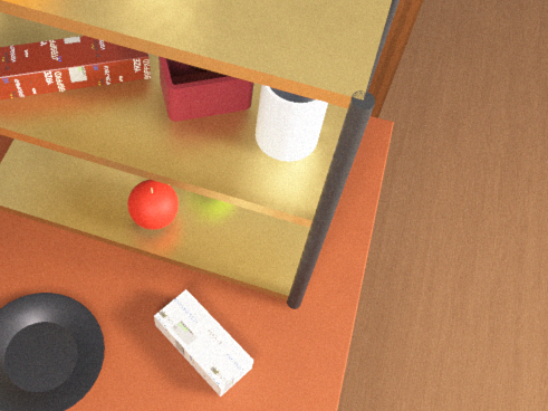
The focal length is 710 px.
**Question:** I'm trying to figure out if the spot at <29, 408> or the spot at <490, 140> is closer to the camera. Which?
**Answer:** The spot at <29, 408>.

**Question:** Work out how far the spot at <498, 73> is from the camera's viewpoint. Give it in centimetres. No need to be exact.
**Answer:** Approx. 228 cm.

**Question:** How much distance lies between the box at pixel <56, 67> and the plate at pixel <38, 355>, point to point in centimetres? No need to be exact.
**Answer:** Approx. 36 cm.

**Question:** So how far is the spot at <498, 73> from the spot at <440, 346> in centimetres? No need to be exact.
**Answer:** Approx. 94 cm.

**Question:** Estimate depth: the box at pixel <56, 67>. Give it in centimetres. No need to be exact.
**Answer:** Approx. 77 cm.

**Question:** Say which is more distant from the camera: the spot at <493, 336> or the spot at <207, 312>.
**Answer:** The spot at <493, 336>.

